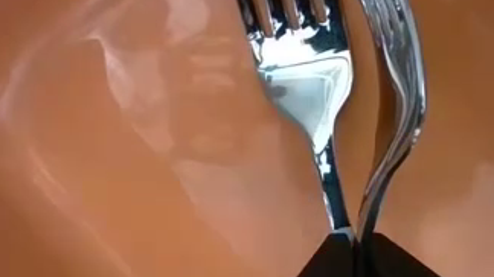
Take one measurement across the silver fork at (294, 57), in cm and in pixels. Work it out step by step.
Actual span: about 2.0 cm
Endpoints: (256, 69), (346, 42)
Apparent span = sqrt((346 - 256)^2 + (69 - 42)^2) = 94 px
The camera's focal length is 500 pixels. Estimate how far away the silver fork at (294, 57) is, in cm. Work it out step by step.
Depth = focal length * actual span / apparent span = 500 * 2.0 / 94 = 10.6 cm
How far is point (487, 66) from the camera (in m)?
0.106
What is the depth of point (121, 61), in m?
0.115
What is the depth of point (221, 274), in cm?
13.5
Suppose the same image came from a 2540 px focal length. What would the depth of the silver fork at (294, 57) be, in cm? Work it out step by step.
Depth = focal length * actual span / apparent span = 2540 * 2.0 / 94 = 54.0 cm
